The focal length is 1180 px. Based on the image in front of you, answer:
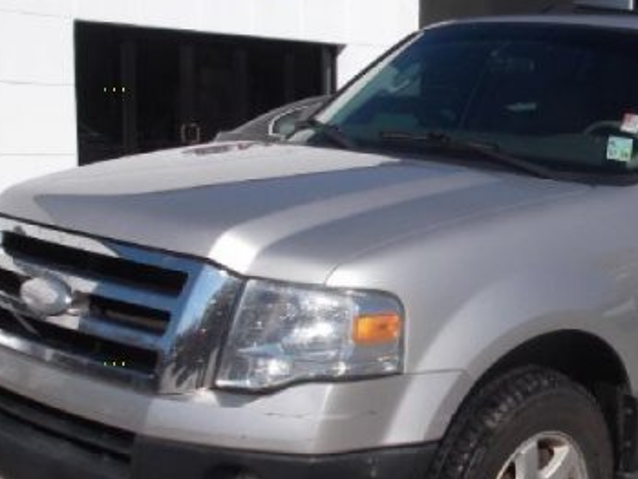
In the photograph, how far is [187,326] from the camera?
10.5 ft

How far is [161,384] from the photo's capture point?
3.21 metres

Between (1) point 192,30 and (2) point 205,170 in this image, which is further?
(1) point 192,30

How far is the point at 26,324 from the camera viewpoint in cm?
375

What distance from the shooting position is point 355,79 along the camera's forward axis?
5308 mm

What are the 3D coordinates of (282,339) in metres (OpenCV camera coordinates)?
(-0.09, 0.26, 3.13)

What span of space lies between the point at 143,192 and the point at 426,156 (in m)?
1.04

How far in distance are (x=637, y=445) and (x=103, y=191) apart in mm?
1934

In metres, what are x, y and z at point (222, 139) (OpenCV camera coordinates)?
(-0.41, -0.43, 5.21)

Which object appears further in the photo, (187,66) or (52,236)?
(187,66)

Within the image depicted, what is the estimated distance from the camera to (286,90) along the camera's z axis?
16881 mm

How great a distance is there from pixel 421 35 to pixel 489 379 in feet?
7.35

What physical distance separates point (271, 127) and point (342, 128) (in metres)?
0.57

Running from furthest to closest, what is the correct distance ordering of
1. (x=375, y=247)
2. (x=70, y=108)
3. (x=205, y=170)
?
(x=70, y=108), (x=205, y=170), (x=375, y=247)

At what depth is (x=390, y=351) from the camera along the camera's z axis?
313 centimetres

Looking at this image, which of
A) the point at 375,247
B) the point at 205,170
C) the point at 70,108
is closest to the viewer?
the point at 375,247

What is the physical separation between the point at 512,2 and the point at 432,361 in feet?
47.5

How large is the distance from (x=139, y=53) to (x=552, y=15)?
10967mm

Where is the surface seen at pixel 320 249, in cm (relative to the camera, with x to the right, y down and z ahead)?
(1, 3, 317)

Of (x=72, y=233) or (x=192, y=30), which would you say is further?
(x=192, y=30)

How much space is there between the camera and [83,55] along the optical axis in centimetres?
1472

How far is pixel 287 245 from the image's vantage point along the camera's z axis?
3189 millimetres

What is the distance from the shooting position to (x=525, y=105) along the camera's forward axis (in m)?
4.36
